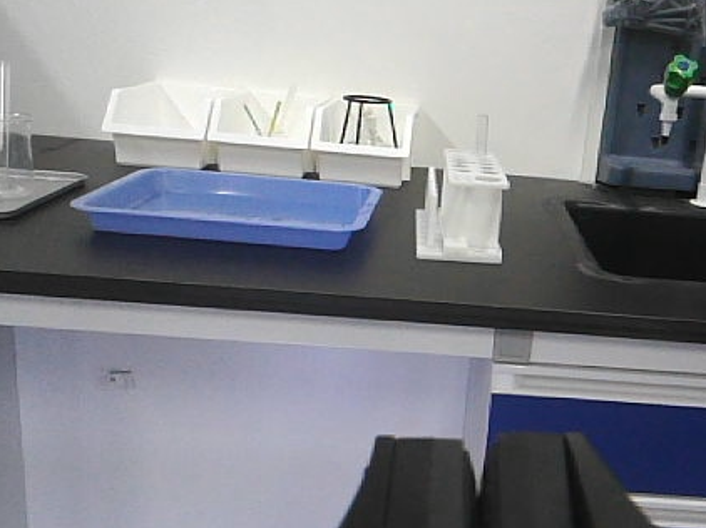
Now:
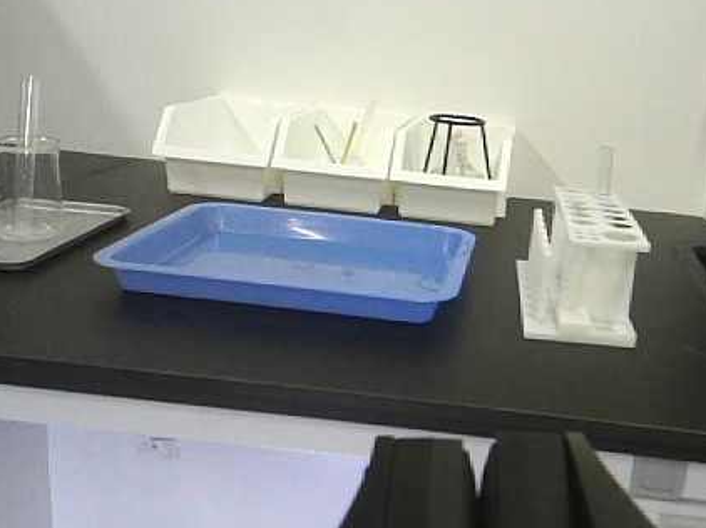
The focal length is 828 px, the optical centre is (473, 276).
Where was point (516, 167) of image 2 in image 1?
[418, 138]
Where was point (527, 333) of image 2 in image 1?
[420, 255]
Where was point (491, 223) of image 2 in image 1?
[397, 185]
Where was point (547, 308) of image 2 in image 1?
[436, 238]
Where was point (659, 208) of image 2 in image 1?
[541, 173]
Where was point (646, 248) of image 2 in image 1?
[507, 186]
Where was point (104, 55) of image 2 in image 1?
[50, 47]
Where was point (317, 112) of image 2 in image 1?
[244, 94]
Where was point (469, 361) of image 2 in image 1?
[373, 272]
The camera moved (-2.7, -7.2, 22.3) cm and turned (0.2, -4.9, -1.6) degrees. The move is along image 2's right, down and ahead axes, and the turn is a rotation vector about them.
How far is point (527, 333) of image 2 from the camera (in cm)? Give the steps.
In image 1: (420, 255)
Lens distortion: small
With the camera's turn undone = (420, 255) rotated by (-0.2, 4.9, 1.6) degrees = (491, 257)
Disparity in y = 257 - 333 = -76 px
Pixels from centre = 257 - 276 = -19 px
Depth = (focal length × move down - pixels from centre × move ahead) / disparity = (828 × (-7.2) - (-19) × 22.3) / (-76) = (-5961.6 - (-423.7)) / (-76) = -5537.9 / (-76) = 72.9 cm
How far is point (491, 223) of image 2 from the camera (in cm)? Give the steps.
In image 1: (397, 185)
Lens distortion: small
With the camera's turn undone = (397, 185) rotated by (-0.2, 4.9, 1.6) degrees = (471, 187)
Disparity in y = 187 - 223 = -36 px
Pixels from centre = 187 - 276 = -89 px
Depth = (focal length × move down - pixels from centre × move ahead) / disparity = (828 × (-7.2) - (-89) × 22.3) / (-36) = (-5961.6 - (-1984.7)) / (-36) = -3976.9 / (-36) = 110.5 cm
